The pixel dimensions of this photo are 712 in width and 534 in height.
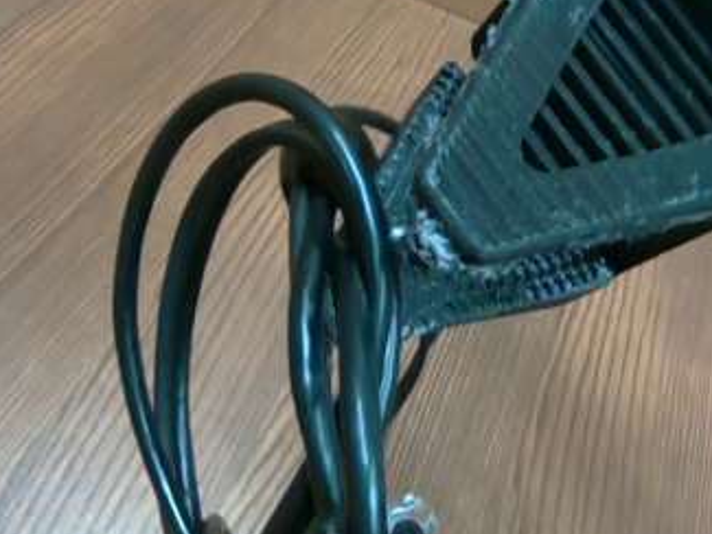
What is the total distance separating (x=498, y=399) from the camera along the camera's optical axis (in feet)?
1.655

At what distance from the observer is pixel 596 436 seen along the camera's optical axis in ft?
1.639

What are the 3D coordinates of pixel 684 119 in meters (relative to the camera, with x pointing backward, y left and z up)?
(-0.099, -0.046, 0.021)

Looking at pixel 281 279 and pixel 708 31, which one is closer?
pixel 708 31

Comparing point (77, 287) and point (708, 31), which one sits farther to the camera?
point (77, 287)

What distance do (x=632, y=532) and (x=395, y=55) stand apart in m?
0.490

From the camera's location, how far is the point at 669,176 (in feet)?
0.307

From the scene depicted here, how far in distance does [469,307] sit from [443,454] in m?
0.360

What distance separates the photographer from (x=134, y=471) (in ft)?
1.420

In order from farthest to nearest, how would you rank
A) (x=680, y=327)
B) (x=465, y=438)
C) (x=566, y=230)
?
(x=680, y=327)
(x=465, y=438)
(x=566, y=230)

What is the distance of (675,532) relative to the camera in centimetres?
46.6

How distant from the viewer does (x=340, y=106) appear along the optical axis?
660 millimetres

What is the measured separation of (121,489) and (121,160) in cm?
27.0

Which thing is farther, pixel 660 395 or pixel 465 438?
pixel 660 395

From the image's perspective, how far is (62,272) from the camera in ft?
1.669

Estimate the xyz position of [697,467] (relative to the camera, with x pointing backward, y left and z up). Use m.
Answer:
(-0.499, -0.248, -0.145)

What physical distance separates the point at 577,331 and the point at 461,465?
15.6 cm

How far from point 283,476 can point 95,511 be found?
0.368 feet

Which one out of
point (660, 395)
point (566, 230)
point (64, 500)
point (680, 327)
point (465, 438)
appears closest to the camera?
point (566, 230)

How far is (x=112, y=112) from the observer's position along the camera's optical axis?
60.9 cm

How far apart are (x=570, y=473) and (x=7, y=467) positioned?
360mm

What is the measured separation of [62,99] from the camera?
1.996 feet

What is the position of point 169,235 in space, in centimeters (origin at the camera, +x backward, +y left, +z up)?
(-53.6, 13.8, 2.3)
